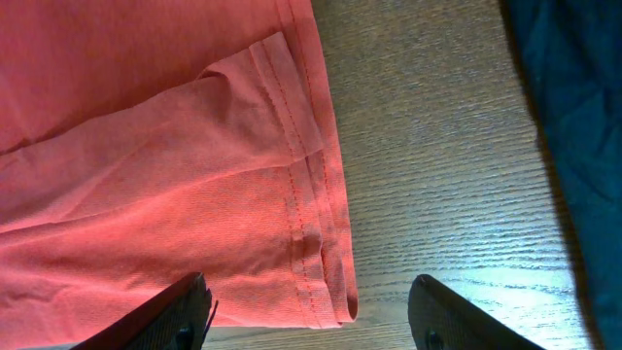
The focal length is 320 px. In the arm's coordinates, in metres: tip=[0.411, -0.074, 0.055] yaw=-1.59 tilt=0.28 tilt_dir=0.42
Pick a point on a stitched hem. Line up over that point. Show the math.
Stitched hem: at (307, 192)
Where the gripper would land: (323, 227)
Gap right in the picture ~ -0.007 m
Gap up in the picture ~ 0.017 m
Picture right, in the arm's axes = (cos(yaw), sin(yaw)) = (cos(-1.59), sin(-1.59)) = (-0.019, -1.000)
Picture up, in the arm's axes = (-sin(yaw), cos(yaw)) = (1.000, -0.019)
Move = gap right * picture right + gap up * picture up = -0.007 * (-0.019, -1.000) + 0.017 * (1.000, -0.019) = (0.017, 0.007) m
New position = tip + move = (0.411, -0.074) + (0.017, 0.007) = (0.428, -0.067) m
Length of the move = sqrt(0.017**2 + 0.007**2) = 0.018 m
Lined up to begin with (within 0.02 m)? 0.018 < 0.02, so yes
